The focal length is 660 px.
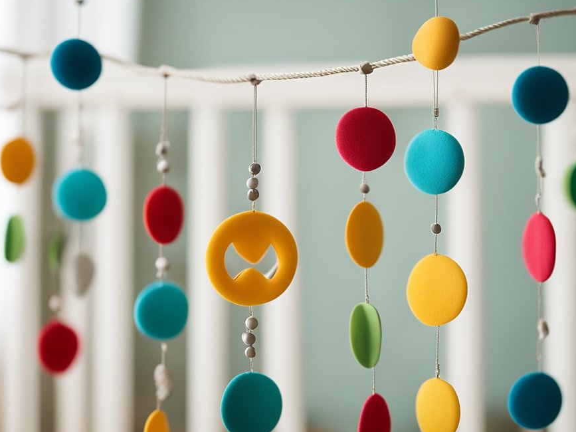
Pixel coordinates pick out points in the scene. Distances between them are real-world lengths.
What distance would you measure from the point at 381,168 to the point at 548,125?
495 millimetres

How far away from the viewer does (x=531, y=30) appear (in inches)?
52.7

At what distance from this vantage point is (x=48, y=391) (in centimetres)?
134

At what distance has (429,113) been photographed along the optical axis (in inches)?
52.5

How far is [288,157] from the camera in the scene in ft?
2.94

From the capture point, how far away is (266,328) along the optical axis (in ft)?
3.02

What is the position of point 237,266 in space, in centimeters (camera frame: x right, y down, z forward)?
(-10, 11, 137)

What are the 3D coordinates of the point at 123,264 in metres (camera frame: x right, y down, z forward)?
(-0.25, 0.07, 1.00)

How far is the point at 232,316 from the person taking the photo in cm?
140

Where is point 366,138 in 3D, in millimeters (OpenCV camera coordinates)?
(57, -56, 483)

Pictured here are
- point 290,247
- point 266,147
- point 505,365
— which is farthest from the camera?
point 505,365

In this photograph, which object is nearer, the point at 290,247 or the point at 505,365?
the point at 290,247

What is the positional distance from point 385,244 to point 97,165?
63 centimetres

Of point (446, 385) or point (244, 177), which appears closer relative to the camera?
point (446, 385)

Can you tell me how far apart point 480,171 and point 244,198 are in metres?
0.64

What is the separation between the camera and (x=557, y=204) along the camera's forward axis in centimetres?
87

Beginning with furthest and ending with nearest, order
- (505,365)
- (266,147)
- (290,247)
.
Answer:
(505,365)
(266,147)
(290,247)

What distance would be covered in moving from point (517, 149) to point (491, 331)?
371 mm

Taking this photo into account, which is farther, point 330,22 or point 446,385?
point 330,22

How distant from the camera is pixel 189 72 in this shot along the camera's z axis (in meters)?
0.62

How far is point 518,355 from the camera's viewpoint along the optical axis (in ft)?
4.39

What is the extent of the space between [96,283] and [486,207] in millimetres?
784

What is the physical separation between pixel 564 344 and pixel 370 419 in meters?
0.46
